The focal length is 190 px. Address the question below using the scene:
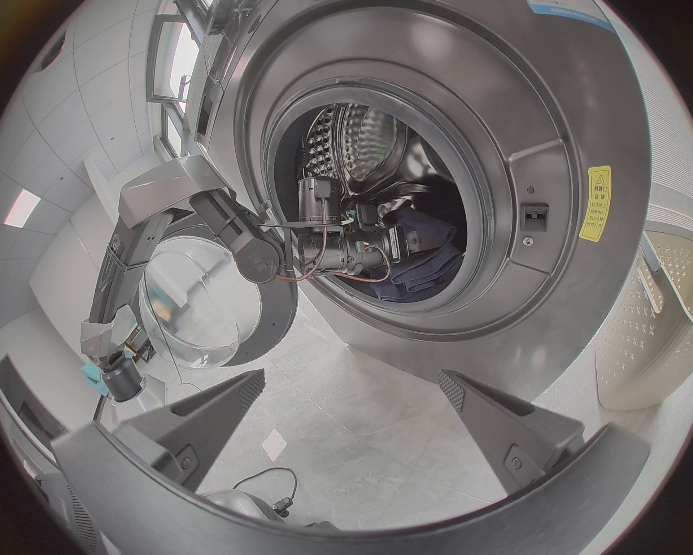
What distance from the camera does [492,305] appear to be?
17.9 centimetres

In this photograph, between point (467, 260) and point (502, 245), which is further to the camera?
point (467, 260)

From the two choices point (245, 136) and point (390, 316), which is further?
point (390, 316)

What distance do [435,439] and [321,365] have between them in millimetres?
453

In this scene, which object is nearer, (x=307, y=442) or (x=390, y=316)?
(x=390, y=316)

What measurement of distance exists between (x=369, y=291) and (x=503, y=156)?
0.292 metres

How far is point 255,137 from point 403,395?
0.649m

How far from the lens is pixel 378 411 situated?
0.445 meters

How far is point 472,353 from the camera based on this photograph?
251mm

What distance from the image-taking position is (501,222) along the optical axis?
0.122m

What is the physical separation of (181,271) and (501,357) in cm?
57.6

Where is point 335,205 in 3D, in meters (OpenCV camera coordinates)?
(-0.015, -0.088, 0.224)

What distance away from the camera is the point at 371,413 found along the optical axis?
17.68 inches

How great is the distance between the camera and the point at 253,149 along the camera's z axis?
0.767 ft

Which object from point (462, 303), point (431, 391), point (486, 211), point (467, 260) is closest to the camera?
point (486, 211)

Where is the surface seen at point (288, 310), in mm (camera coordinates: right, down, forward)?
(-137, 77, 418)

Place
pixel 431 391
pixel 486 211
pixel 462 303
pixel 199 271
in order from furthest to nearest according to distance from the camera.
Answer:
pixel 431 391, pixel 199 271, pixel 462 303, pixel 486 211

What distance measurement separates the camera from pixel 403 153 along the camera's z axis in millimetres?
366

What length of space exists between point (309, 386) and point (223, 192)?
0.640 meters

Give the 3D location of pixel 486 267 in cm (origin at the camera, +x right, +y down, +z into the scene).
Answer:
(13.4, -0.9, 15.6)

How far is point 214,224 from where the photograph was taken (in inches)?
7.50

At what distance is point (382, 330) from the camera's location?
39.3 centimetres

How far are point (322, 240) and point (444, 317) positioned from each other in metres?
0.198
